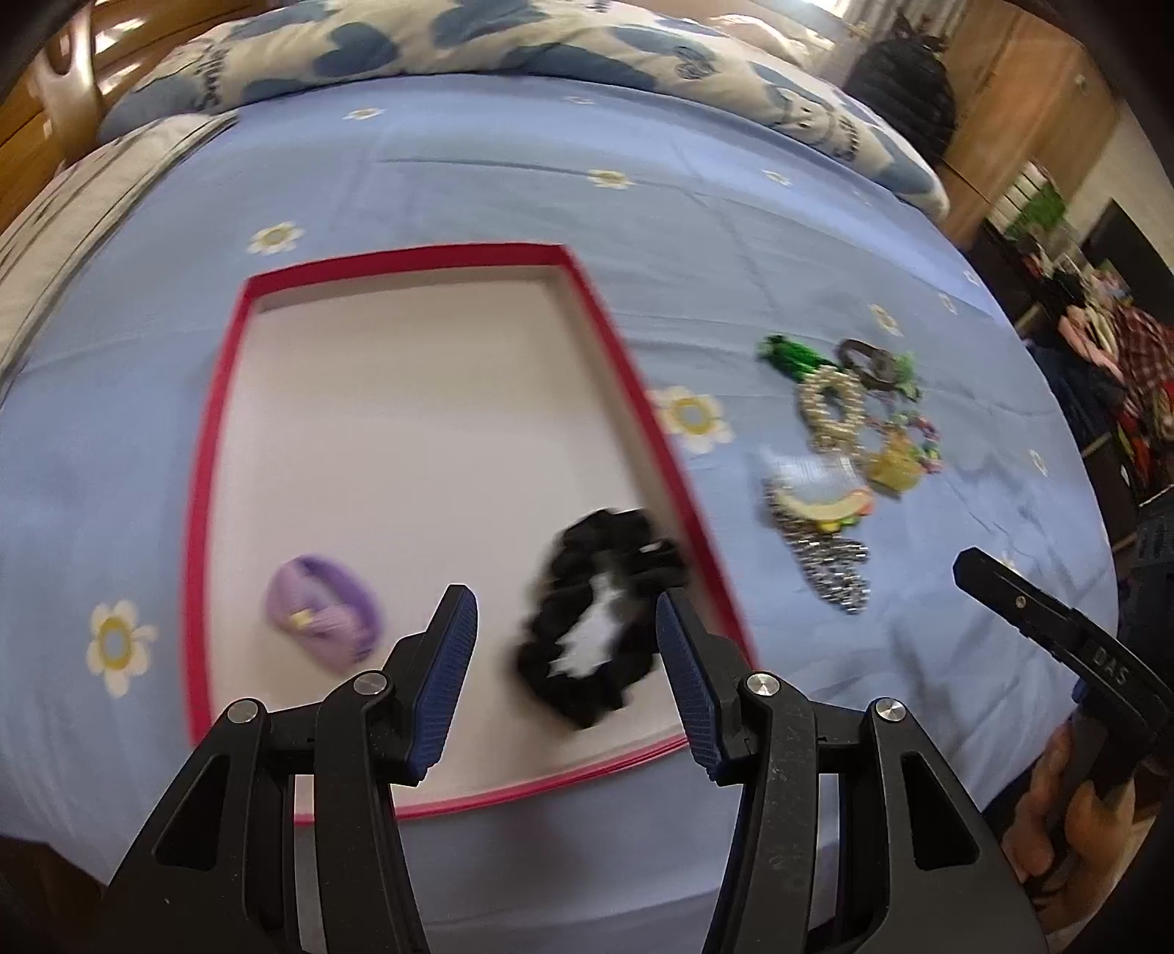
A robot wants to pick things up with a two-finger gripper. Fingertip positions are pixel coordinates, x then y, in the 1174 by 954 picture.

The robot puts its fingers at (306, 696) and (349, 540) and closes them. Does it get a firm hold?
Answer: Yes

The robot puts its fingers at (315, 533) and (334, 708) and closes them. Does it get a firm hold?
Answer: Yes

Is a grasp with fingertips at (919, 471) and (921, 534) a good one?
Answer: No

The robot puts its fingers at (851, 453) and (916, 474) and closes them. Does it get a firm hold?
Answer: Yes

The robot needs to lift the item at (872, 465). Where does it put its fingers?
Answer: [[867, 434], [914, 506]]

